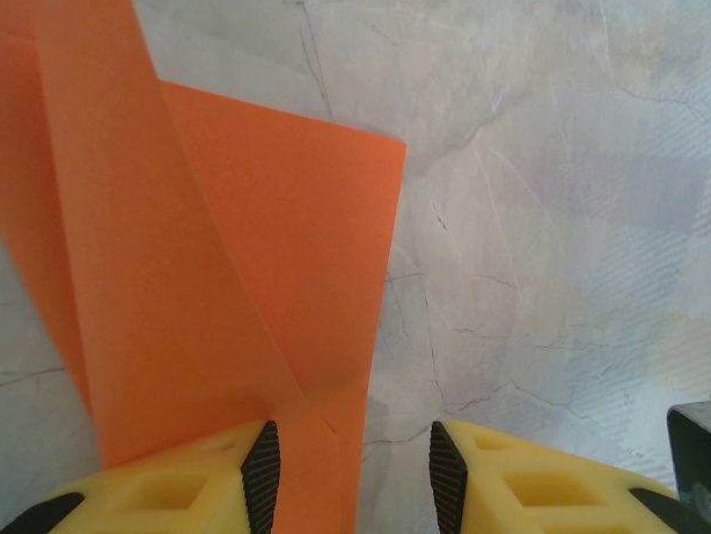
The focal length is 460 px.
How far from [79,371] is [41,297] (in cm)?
1.3

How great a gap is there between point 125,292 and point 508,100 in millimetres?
105

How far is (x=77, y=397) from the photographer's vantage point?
69 millimetres

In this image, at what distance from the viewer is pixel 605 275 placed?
19.4 cm

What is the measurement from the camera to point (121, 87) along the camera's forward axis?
0.203 ft

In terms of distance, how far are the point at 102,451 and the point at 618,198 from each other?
0.20 m

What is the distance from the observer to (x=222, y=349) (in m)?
0.08

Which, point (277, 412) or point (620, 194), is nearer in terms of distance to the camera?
point (277, 412)

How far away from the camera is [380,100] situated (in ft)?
0.31

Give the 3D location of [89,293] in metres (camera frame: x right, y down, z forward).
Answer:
(-0.039, 0.004, 0.065)

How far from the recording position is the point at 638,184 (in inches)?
7.68

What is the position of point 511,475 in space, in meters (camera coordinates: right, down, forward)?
(0.024, 0.032, 0.069)

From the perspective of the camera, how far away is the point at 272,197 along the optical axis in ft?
0.26

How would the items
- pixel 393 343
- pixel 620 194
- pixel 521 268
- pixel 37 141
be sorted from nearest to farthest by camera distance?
pixel 37 141
pixel 393 343
pixel 521 268
pixel 620 194

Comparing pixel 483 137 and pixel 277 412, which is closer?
pixel 277 412

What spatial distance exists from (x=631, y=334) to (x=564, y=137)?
0.469 ft

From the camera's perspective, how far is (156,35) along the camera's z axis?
65 mm

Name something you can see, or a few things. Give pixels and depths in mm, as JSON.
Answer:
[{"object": "paper", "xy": [218, 283], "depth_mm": 77}]
